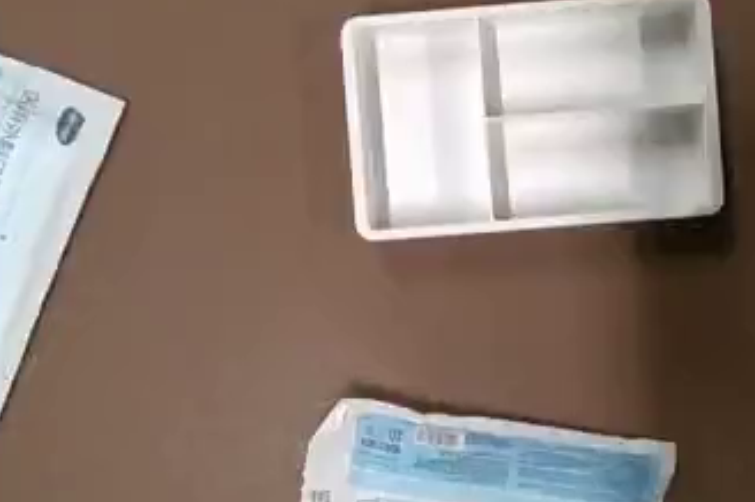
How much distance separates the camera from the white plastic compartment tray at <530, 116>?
~600 mm.
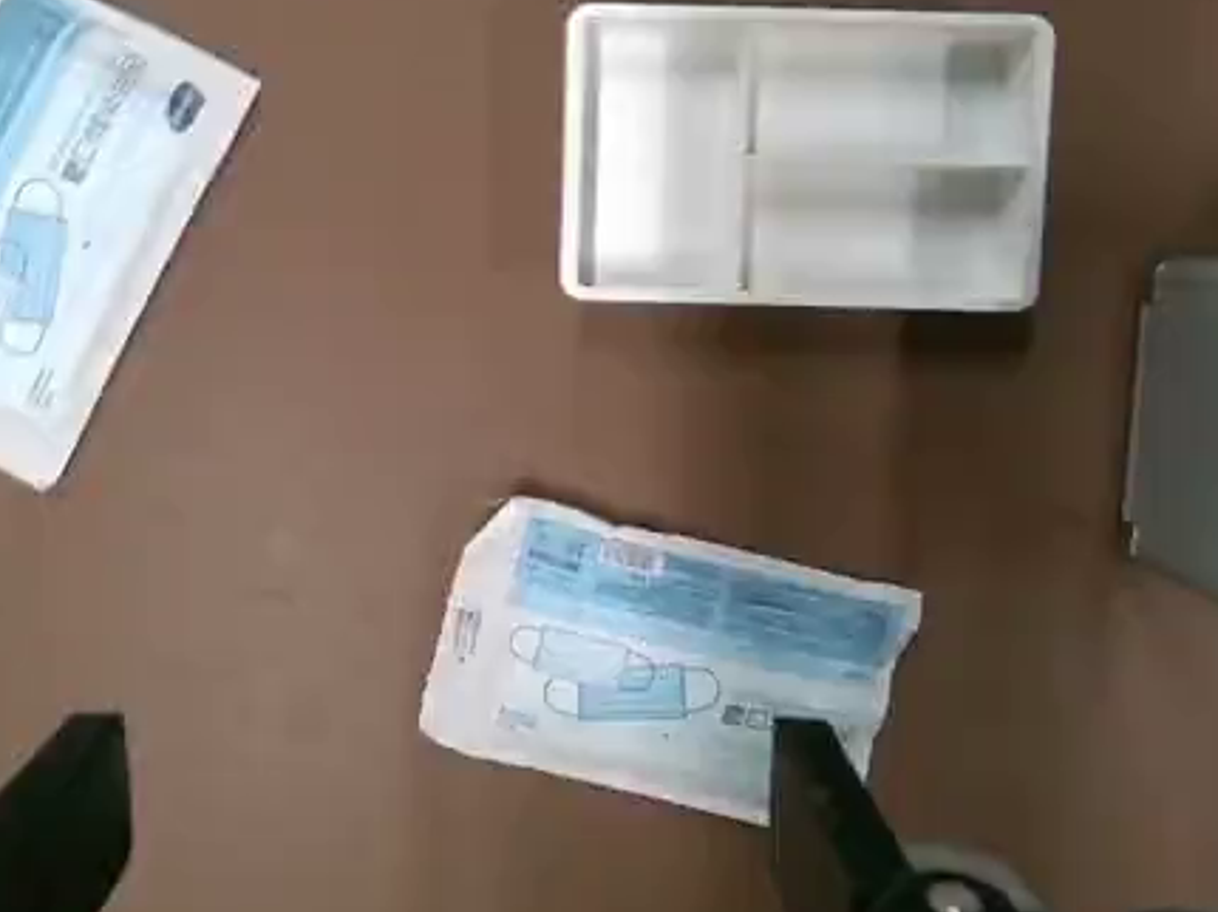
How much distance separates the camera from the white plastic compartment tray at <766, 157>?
~567 mm.
